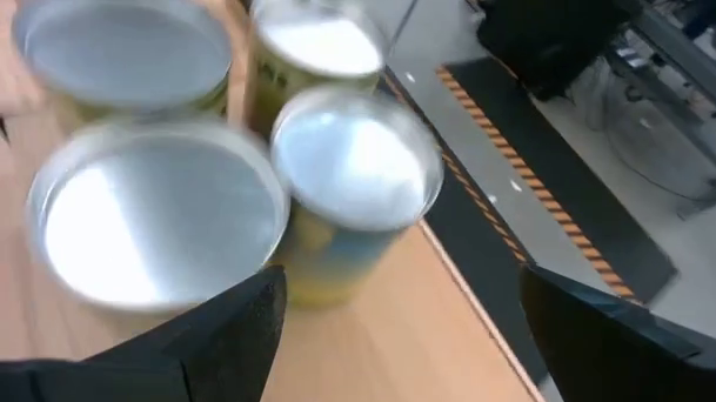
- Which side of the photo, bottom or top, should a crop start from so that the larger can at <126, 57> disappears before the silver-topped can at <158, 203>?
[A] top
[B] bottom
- [A] top
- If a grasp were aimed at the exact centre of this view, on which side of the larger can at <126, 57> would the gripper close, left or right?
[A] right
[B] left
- [A] right
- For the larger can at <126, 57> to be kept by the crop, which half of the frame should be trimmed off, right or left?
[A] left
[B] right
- [B] right
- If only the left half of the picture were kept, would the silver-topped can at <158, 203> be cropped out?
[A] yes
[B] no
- [B] no
